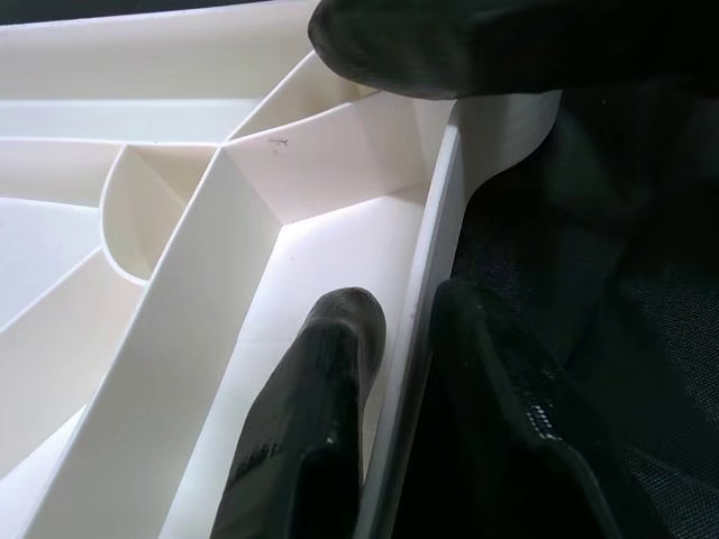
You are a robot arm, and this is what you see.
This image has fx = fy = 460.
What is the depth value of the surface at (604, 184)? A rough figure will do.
11 centimetres
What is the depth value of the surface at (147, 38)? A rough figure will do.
15 centimetres
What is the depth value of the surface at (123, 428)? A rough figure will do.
9 centimetres
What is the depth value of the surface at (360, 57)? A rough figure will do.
8 centimetres
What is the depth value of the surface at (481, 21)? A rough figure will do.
7 centimetres
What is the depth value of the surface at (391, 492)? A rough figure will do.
8 centimetres
